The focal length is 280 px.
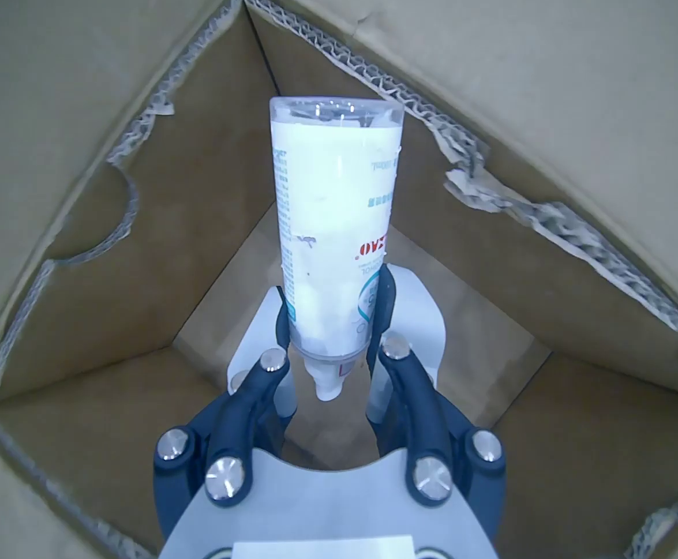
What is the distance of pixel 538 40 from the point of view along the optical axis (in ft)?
0.295

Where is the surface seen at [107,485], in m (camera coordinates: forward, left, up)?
(0.126, 0.108, -0.096)

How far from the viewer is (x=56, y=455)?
0.122 m

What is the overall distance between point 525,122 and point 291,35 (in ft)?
0.343

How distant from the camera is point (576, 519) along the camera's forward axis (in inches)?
5.23

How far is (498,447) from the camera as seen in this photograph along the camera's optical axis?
0.222 ft

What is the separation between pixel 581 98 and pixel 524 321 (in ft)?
0.601

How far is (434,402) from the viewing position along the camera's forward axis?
2.90 inches

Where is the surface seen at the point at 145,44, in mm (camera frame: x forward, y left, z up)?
(104, 78, 94)

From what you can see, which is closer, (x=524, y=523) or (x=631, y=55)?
(x=631, y=55)

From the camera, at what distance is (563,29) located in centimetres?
8.7

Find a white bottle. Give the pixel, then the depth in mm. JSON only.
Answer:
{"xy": [334, 202], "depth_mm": 81}

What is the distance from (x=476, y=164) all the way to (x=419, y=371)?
3.39 inches

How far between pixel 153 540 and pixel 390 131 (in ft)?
0.612

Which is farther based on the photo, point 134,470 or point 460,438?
point 134,470

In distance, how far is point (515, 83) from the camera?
0.311 ft

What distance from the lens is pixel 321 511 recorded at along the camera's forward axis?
5.6 centimetres

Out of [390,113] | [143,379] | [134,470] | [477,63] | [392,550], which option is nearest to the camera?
[392,550]
